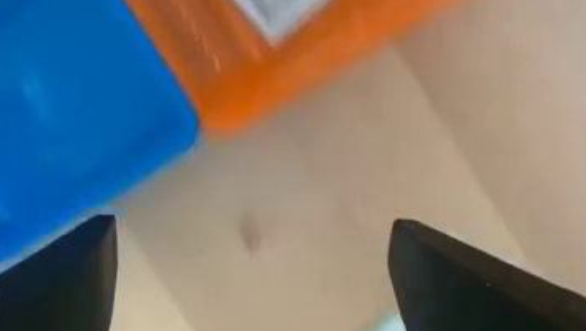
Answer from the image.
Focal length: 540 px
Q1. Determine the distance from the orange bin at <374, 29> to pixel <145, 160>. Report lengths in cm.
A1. 8.0 cm

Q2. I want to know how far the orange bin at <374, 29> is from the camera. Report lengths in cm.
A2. 15.9 cm

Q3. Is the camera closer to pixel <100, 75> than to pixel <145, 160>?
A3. No

